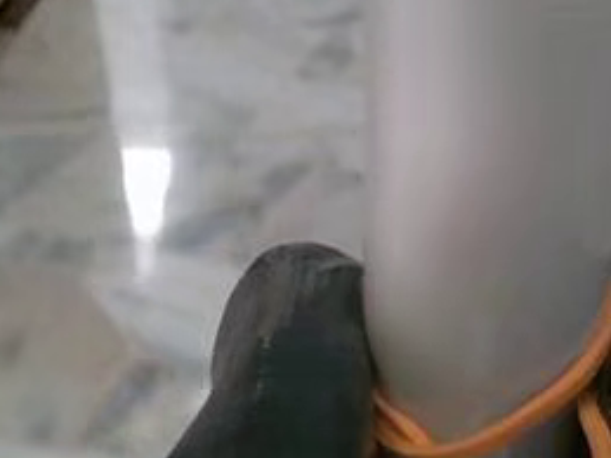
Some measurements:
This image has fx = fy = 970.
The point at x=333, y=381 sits 69 millimetres from the camera.
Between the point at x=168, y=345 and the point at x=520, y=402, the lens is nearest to the point at x=520, y=402.
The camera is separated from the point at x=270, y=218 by 1474 millimetres.
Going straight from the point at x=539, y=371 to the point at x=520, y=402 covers 3 millimetres.
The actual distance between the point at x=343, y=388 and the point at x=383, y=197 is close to 14 millimetres.
